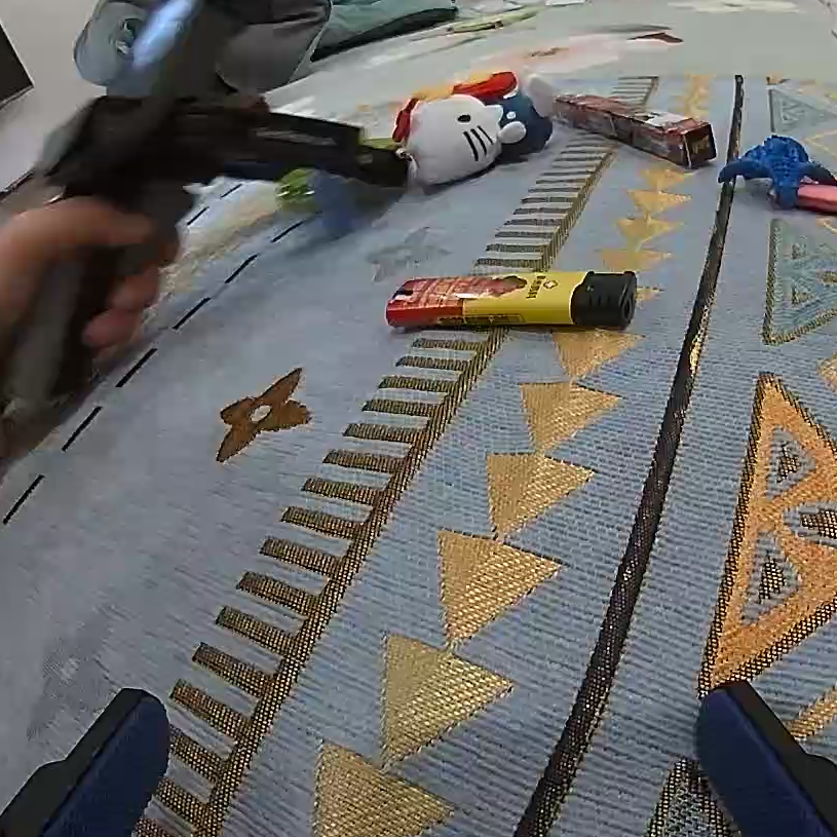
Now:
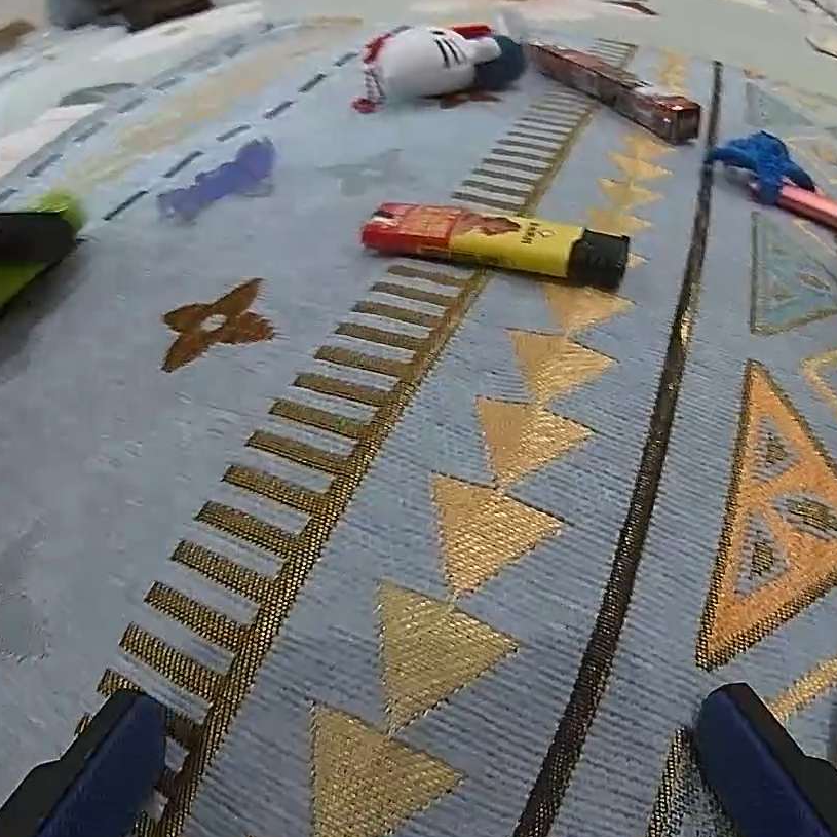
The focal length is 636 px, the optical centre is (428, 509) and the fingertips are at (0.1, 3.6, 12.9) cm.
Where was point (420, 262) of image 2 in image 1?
[441, 332]
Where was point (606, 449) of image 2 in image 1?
[607, 487]
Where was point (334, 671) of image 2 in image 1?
[341, 713]
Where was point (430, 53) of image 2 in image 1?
[452, 127]
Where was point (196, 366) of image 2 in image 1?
[244, 454]
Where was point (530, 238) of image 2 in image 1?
[535, 292]
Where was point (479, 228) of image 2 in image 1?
[488, 290]
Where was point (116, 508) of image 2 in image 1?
[173, 583]
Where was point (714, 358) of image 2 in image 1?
[724, 378]
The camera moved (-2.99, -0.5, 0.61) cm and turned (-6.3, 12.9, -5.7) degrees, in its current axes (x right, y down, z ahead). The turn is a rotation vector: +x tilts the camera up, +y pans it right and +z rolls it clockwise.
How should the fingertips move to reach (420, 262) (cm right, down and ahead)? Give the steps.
In image 1: (441, 332)
Lens distortion: small
Corrected for the turn = (441, 332) rotated by (6.3, -12.9, 5.7) degrees = (316, 245)
Shift in x = 316 - 420 = -104 px
Pixels from centre = 316 - 428 = -112 px
Depth = (focal length * move right - pixels from centre * move ahead) / shift = (636 * (-2.99) - (-112) * 0.61) / (-104) = (-1901.64 - (-68.32)) / (-104) = -1833.32 / (-104) = 17.6 cm
Right of the camera ≈ -0.2 cm
Down from the camera ≈ -7.2 cm
From the fingertips = (right, down, depth) - fingertips = (-0.2, -7.2, 17.6) - (0.1, 3.6, 12.9) = (-0.3, -10.8, 4.7) cm
Between the fingers? no
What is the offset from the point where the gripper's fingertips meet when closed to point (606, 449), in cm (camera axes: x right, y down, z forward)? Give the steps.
In image 1: (607, 487)
Lens distortion: small
Corrected for the turn = (607, 487) rotated by (6.3, -12.9, 5.7) degrees = (465, 429)
Shift in x = 465 - 606 = -141 px
Pixels from centre = 465 - 428 = 37 px
Depth = (focal length * move right - pixels from centre * move ahead) / shift = (636 * (-2.99) - 37 * 0.61) / (-141) = (-1901.64 - 22.57) / (-141) = -1924.21 / (-141) = 13.6 cm
Right of the camera = (x - centre x) * depth / focal length = (606 - 428) * 13.6 / 636 = 3.8 cm
Down from the camera = (y - centre y) * depth / focal length = (449 - 509) * 13.6 / 636 = -1.3 cm
From the fingertips = (right, down, depth) - fingertips = (3.8, -1.3, 13.6) - (0.1, 3.6, 12.9) = (3.7, -4.9, 0.7) cm
Between the fingers? no
